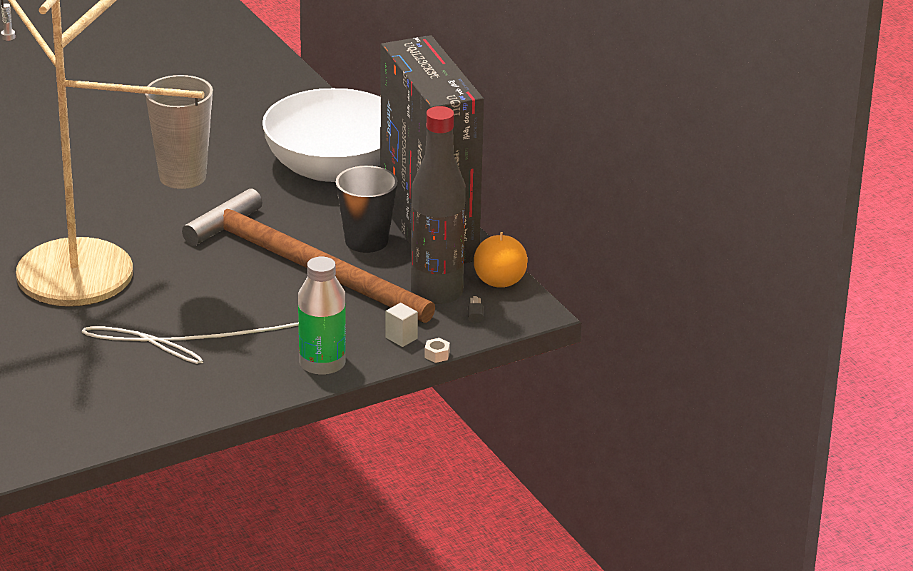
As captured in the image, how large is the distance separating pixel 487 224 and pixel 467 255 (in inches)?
34.28

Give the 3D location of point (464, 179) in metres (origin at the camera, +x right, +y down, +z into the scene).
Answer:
(0.009, -0.121, 2.946)

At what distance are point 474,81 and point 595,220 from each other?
1.137ft

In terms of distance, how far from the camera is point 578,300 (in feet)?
12.048

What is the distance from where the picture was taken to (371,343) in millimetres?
2865

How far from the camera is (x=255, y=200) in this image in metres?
3.080

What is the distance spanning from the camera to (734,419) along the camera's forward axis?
3.369 metres

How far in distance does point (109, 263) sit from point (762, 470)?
0.915 meters

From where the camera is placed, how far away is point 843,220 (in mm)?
3029

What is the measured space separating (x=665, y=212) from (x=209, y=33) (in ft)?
2.172

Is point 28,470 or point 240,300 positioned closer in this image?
point 28,470

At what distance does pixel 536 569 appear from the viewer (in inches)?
150.31

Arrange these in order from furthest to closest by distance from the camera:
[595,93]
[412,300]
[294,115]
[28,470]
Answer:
[595,93], [294,115], [412,300], [28,470]

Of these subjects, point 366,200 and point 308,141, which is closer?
point 366,200

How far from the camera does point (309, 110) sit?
10.600ft

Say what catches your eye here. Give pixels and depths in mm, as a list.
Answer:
- hammer [297, 251]: 2983 mm

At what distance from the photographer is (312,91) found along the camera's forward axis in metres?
3.225

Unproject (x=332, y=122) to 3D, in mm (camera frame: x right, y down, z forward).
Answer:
(-156, -204, 3237)
